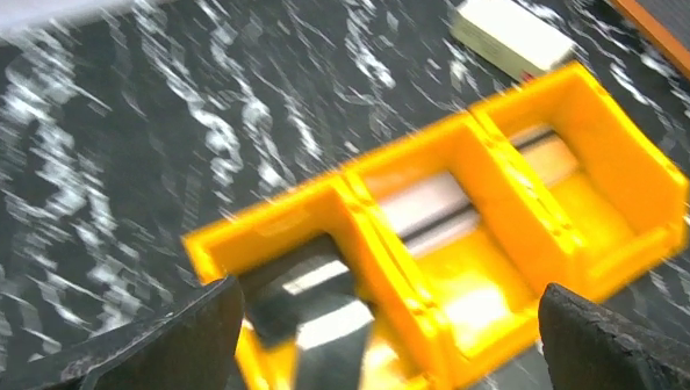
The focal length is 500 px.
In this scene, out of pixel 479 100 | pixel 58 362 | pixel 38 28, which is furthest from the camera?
pixel 38 28

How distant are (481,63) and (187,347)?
0.489m

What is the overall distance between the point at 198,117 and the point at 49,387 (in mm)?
446

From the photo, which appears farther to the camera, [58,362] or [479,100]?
[479,100]

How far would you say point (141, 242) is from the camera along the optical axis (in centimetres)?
43.8

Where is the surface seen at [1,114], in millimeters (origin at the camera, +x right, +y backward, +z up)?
(-315, -499, 73)

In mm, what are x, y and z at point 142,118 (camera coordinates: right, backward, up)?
(-189, -497, 70)

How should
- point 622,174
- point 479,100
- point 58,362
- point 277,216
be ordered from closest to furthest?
point 58,362 < point 277,216 < point 622,174 < point 479,100

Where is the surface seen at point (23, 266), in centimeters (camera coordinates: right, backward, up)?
(-25.9, -42.8, -5.9)

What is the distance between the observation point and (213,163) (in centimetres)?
47.5

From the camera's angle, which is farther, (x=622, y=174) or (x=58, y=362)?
(x=622, y=174)

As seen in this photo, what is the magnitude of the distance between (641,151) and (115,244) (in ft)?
1.466

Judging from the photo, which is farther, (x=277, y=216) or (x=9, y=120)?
(x=9, y=120)

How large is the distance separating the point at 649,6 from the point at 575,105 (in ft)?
0.750

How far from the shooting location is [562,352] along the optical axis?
0.403 ft

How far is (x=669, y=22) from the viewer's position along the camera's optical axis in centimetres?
54.8

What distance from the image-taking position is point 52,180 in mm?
466

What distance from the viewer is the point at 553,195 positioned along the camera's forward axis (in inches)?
17.83

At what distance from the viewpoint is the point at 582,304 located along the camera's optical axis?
113 mm

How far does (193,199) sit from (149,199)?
0.124ft

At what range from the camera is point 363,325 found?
39.6 cm

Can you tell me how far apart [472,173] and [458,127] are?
45mm

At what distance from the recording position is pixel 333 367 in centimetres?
38.1
